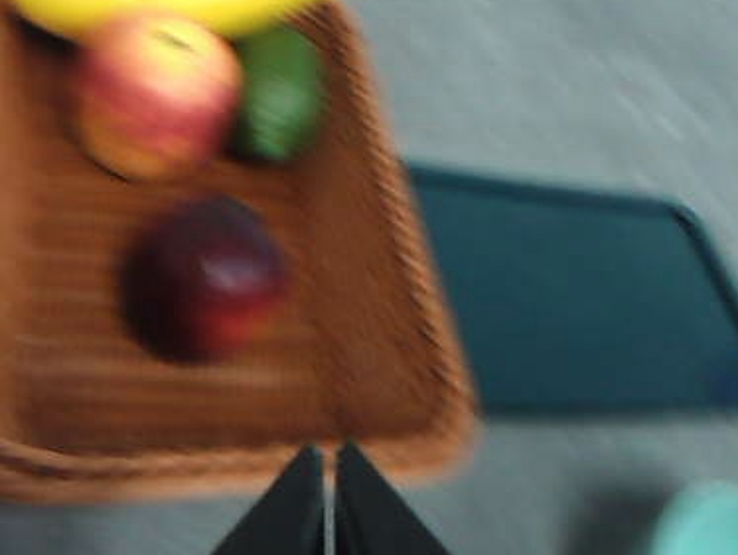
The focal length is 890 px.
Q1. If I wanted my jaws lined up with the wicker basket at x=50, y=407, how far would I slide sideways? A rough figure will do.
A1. Left: 11 cm.

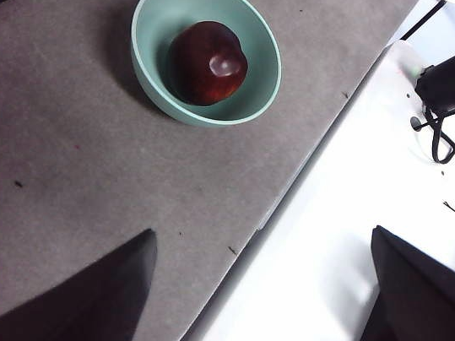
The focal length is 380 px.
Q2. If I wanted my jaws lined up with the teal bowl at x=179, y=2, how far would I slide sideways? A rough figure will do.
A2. Left: 7 cm.

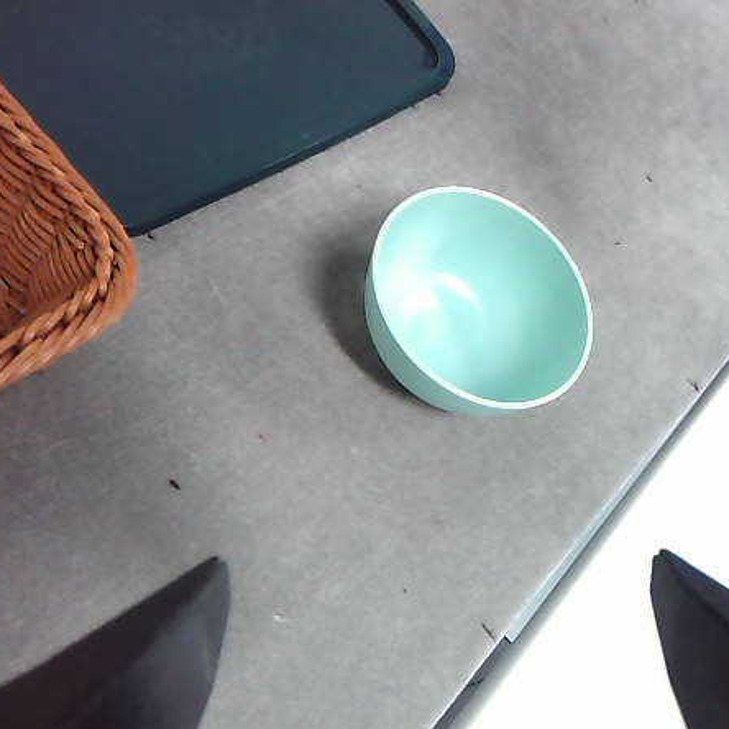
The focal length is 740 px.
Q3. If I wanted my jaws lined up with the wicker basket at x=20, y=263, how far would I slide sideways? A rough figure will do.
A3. Left: 17 cm.

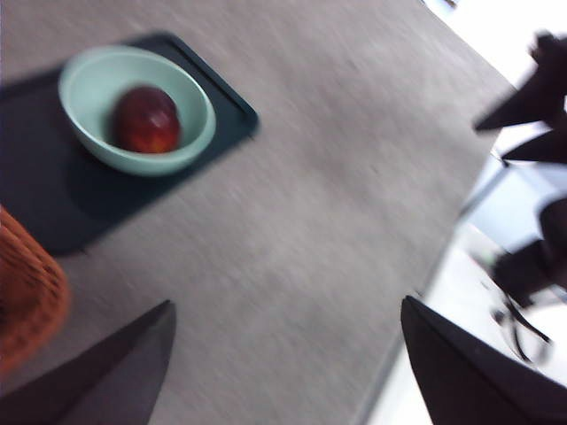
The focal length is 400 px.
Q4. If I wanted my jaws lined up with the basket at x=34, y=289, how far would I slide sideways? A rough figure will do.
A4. Left: 16 cm.

